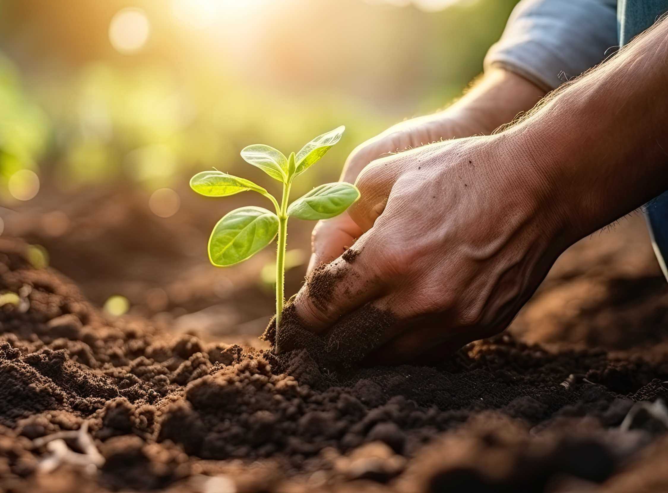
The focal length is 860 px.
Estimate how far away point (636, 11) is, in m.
0.537
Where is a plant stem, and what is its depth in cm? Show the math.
Position in the image: (281, 254)
Edge pixels: (277, 327), (285, 184)
Size in pixels = √((285 − 277)² + (327 − 184)²) = 143 px
Real size ≈ 7.8 cm
Depth = focal length × real size / size in pixels = 860 × 7.8 / 143 = 46.9 cm
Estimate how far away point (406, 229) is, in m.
0.466
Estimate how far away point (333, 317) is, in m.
0.478
